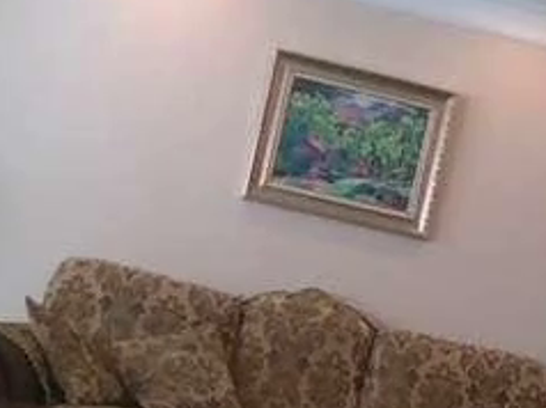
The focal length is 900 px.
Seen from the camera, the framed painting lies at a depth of 381.5 cm.
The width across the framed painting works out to 78.5 cm.
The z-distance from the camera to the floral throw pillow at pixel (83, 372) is 302.3 cm.
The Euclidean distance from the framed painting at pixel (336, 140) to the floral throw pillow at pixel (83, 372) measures 148.0 cm.
